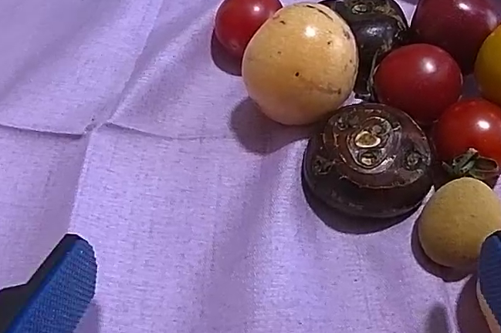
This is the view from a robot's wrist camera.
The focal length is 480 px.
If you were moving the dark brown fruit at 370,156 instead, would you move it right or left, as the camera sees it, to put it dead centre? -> left
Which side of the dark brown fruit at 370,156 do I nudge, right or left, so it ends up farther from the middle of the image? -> left
